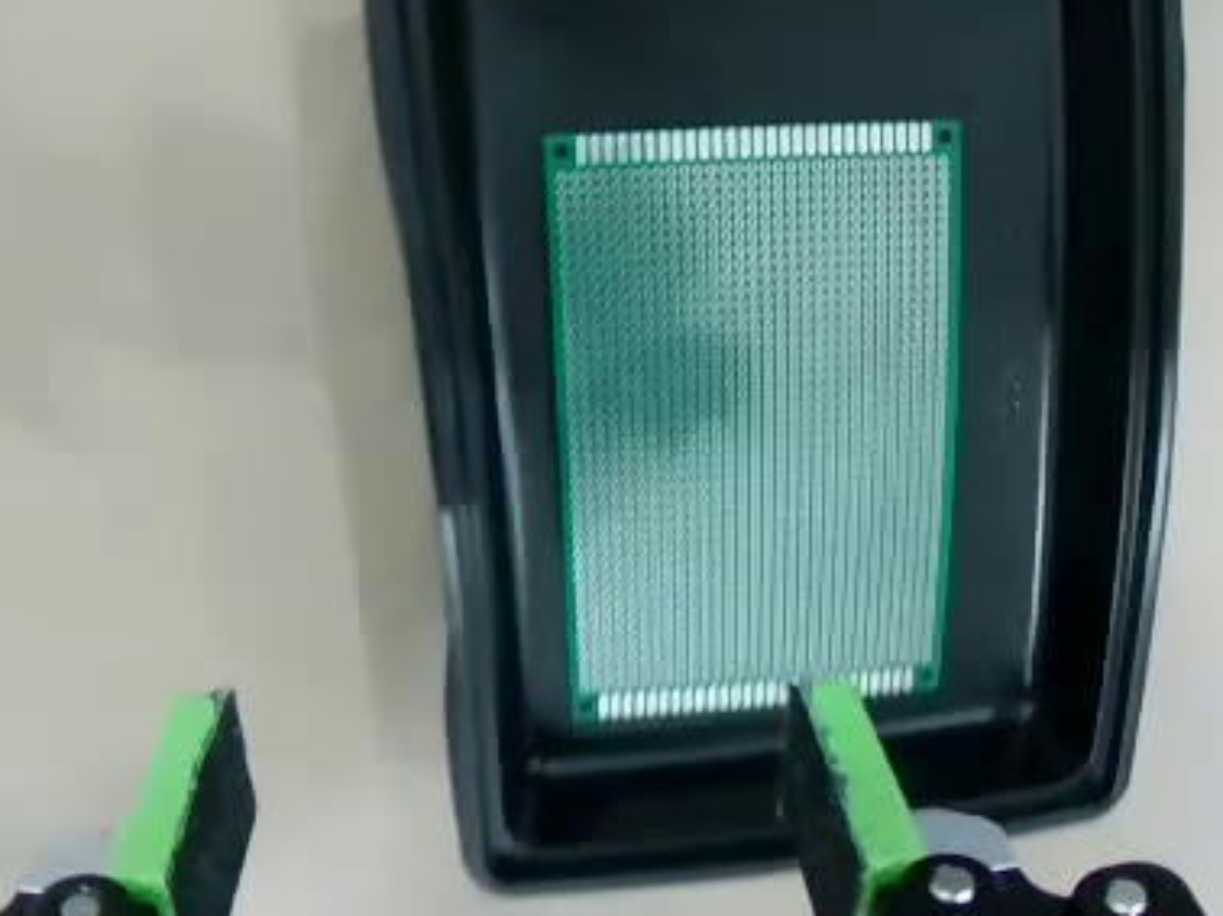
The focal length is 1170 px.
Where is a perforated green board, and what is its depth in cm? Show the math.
Position in the image: (755, 283)
Opposite edges: (561, 428), (956, 413)
Size in the image = sqrt((956 - 561)**2 + (428 - 413)**2) = 395 px
Real size ~ 8.0 cm
Distance = focal length * real size / size in the image = 1170 * 8.0 / 395 = 23.7 cm
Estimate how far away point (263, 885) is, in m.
0.252
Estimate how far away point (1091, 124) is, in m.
0.197
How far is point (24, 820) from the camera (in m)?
0.249
